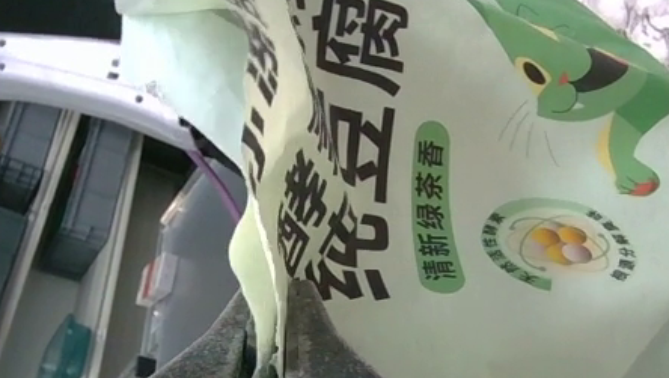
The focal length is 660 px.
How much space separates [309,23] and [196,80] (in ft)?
0.114

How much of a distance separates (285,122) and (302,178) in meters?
0.013

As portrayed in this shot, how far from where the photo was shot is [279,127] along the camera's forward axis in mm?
124

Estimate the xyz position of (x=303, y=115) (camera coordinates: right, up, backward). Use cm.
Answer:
(-0.6, 1.5, -13.0)

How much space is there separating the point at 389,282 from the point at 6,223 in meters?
2.323

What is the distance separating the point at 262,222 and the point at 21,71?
0.572 metres

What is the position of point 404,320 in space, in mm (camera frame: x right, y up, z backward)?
(15, -29, -146)

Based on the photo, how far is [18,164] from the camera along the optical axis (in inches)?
94.97

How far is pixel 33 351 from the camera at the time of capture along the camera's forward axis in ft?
7.259

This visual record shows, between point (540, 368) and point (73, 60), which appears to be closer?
point (540, 368)

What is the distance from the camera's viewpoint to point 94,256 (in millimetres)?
2445

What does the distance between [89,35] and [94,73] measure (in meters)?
0.442

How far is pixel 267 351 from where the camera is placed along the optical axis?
99 mm

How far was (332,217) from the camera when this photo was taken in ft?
0.462

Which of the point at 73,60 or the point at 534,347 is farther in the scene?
the point at 73,60

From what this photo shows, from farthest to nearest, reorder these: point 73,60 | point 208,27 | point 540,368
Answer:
point 73,60, point 540,368, point 208,27

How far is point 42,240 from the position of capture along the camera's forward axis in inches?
92.98

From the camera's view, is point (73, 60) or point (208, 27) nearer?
point (208, 27)

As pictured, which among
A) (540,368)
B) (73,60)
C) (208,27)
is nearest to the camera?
(208,27)

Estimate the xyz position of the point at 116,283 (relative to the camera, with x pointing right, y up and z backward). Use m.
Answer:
(-0.785, -0.341, -2.310)

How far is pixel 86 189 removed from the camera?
2461mm

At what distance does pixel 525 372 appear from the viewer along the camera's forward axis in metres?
0.155

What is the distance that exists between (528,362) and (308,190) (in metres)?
0.070
